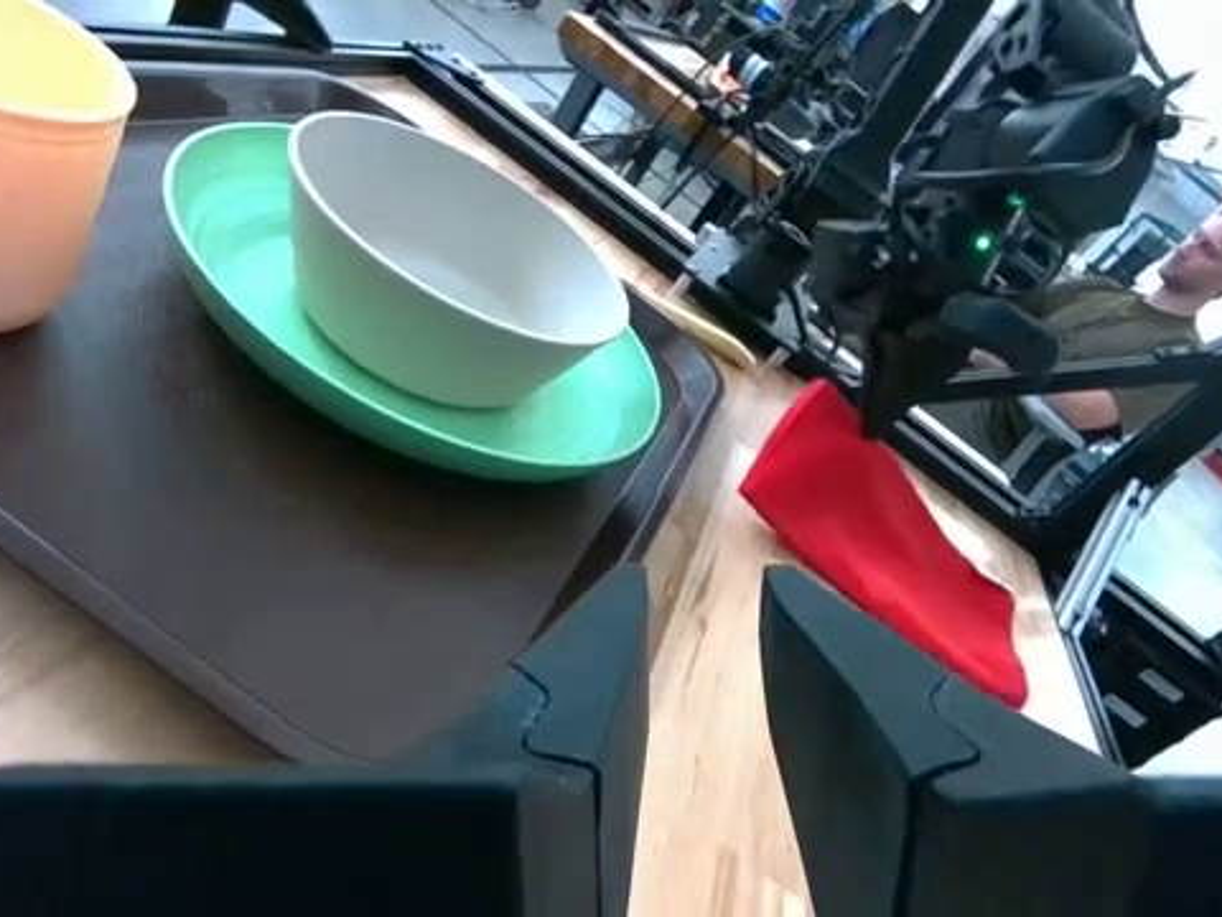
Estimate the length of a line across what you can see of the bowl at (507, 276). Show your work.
Real size ≈ 13.5 cm
Opposite edges: (292, 195), (586, 353)
Size in pixels = √((586 - 292)² + (353 - 195)²) = 334 px
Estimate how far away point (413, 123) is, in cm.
65.4
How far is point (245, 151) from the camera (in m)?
0.405
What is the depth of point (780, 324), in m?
0.763
